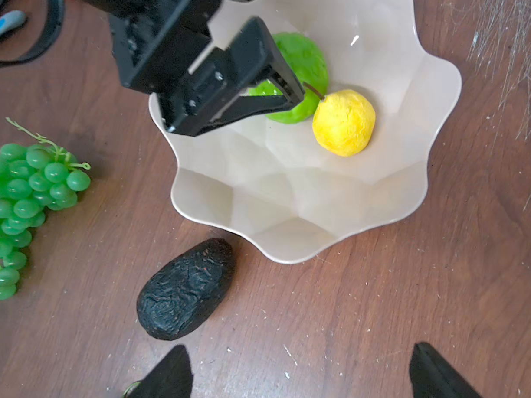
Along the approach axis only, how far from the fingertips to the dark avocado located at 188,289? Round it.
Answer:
12 centimetres
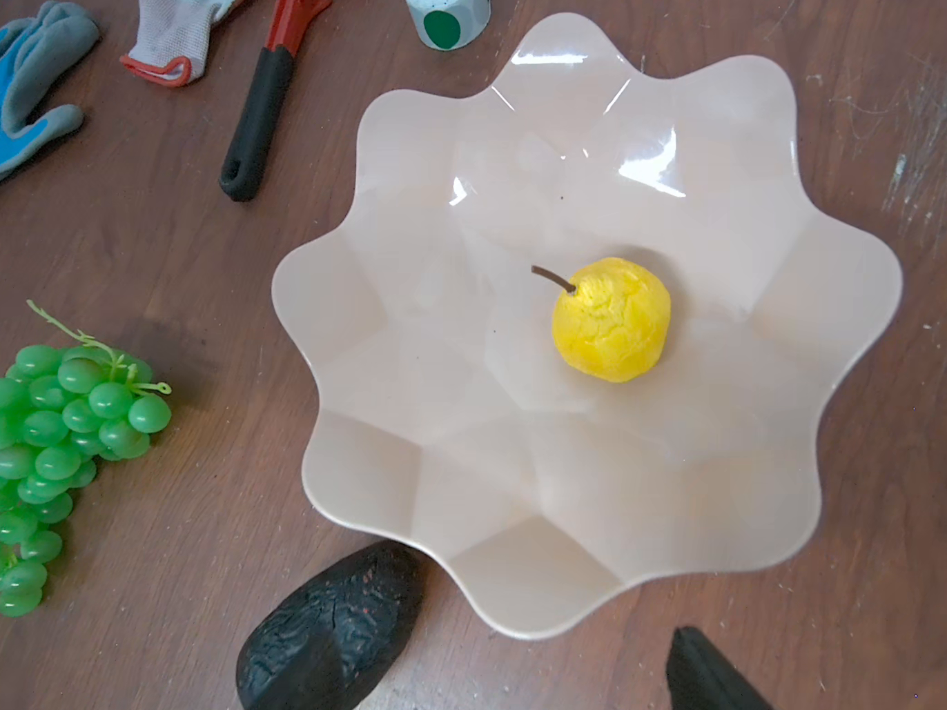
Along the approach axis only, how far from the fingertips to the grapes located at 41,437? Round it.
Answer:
15 centimetres
